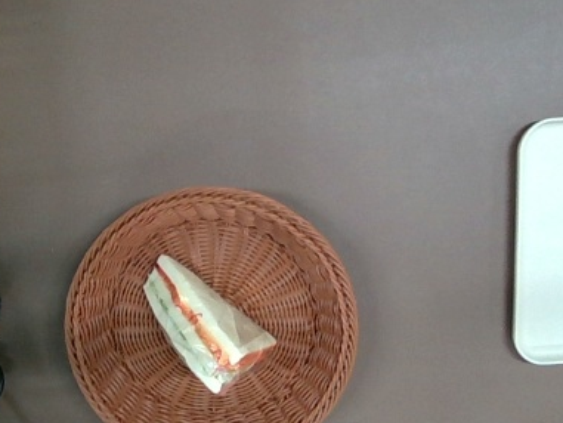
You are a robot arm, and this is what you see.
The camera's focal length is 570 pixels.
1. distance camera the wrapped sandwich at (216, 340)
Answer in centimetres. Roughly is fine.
52
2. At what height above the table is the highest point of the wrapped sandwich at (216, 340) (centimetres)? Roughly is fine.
12
